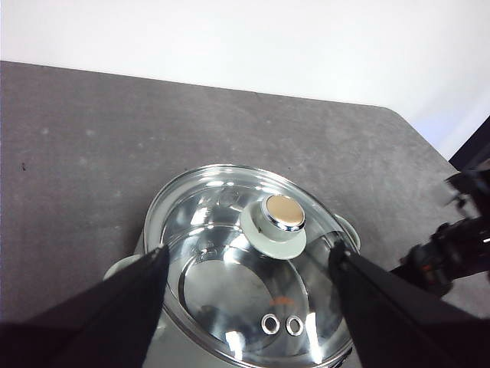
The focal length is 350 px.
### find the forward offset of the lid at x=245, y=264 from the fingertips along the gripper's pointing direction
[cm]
27.8

